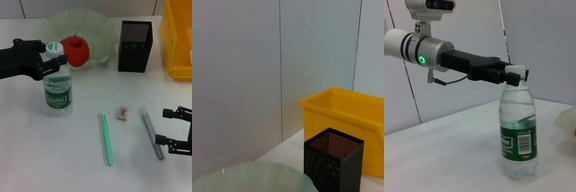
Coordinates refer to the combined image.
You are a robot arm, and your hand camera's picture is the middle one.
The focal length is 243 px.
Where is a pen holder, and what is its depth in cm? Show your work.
Location: (334, 164)
Opposite edges: (303, 159), (362, 161)
Size in the image = √((362 − 303)² + (161 − 159)²) = 59 px
Physical size ≈ 9.6 cm
Distance from the camera = focal length × physical size ÷ size in the image = 243 × 9.6 ÷ 59 = 39.5 cm
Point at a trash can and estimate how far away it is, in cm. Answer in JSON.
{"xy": [356, 120], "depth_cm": 45.8}
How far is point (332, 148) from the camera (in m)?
0.448
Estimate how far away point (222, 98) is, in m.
0.434
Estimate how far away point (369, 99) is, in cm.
57.7
